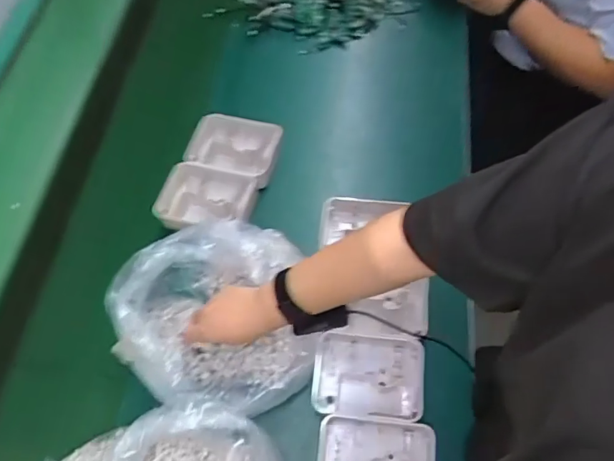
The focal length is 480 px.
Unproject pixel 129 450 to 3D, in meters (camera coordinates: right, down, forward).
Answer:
(-0.185, 0.230, 0.506)

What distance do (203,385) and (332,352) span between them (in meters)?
0.168

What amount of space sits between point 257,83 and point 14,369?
65.6cm

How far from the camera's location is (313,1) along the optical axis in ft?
2.837

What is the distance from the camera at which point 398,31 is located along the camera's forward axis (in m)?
0.880

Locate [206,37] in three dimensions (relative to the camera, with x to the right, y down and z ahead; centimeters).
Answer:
(-19.1, -36.6, 92.0)

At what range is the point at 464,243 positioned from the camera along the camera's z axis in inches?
14.14

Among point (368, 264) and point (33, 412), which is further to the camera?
point (33, 412)

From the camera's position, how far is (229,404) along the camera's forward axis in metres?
0.571

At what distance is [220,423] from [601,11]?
0.800 m

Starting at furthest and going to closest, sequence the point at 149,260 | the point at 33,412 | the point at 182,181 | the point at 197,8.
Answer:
the point at 197,8 > the point at 33,412 > the point at 182,181 > the point at 149,260

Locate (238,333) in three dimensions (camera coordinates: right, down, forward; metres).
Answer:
(-0.075, 0.114, 0.533)

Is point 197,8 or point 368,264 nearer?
point 368,264

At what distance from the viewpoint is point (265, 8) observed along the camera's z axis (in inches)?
34.22

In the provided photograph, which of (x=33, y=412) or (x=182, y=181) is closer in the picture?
(x=182, y=181)

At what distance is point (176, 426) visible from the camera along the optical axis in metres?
0.521

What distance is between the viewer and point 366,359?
0.624 m

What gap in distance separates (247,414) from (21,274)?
0.531 m

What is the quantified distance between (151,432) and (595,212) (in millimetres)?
470

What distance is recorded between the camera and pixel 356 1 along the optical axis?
871mm

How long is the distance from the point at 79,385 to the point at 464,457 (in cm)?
67.0

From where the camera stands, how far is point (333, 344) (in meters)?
0.630

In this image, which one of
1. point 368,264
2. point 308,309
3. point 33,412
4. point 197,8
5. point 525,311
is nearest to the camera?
point 525,311
